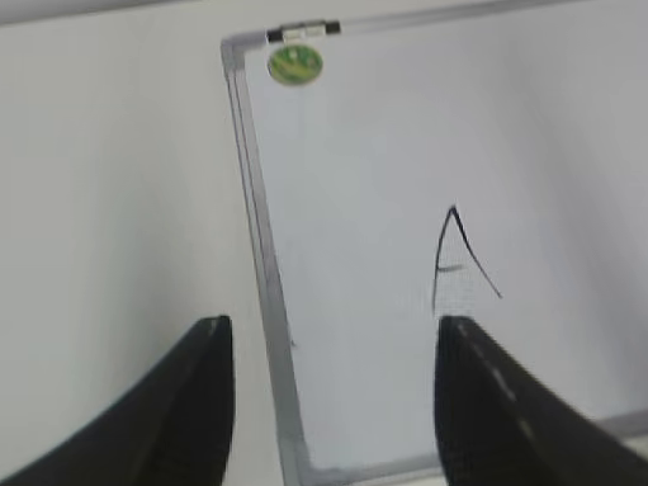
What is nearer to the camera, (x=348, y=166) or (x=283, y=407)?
(x=283, y=407)

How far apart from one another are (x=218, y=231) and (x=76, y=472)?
0.480 meters

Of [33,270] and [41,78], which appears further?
[41,78]

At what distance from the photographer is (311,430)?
1.581 feet

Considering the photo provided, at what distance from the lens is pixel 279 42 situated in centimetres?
63.0

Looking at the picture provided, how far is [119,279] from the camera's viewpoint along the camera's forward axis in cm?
52.8

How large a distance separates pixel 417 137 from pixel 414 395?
23.6cm

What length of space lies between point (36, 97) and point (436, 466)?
1.614 ft

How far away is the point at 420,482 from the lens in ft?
1.545

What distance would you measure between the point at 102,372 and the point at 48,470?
454mm

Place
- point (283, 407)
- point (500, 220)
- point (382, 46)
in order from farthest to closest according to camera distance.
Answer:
point (382, 46) > point (500, 220) > point (283, 407)

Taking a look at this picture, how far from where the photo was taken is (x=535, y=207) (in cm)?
55.9

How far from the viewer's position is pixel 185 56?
624mm

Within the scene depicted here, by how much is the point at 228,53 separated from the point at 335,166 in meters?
0.171

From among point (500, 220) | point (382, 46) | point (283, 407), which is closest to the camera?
point (283, 407)

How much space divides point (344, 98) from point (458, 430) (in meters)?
0.526

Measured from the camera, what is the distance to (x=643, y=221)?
0.555 metres

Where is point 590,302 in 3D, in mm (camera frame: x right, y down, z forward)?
(218, 48, 525)

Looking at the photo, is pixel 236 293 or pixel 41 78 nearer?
pixel 236 293

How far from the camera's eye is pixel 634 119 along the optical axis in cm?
59.7

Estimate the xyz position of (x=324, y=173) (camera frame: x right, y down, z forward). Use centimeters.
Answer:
(0.0, -6.4, 57.0)

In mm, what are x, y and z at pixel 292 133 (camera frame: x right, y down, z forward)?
(-30, -104, 587)

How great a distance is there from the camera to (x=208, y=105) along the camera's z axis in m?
0.599
